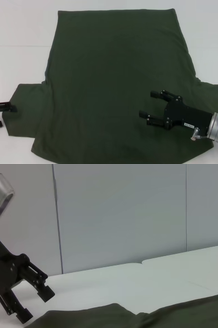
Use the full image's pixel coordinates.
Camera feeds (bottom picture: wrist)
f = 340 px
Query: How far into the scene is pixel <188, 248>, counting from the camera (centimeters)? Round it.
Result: The depth is 99 cm.
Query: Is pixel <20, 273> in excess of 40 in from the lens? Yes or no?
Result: no
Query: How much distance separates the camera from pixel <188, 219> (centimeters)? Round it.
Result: About 97 cm.
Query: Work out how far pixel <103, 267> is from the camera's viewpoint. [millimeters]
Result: 875 mm or so.
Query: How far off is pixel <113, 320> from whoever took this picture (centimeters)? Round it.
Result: About 52 cm.
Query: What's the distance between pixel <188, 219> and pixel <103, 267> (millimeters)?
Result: Roughly 296 mm in a straight line.
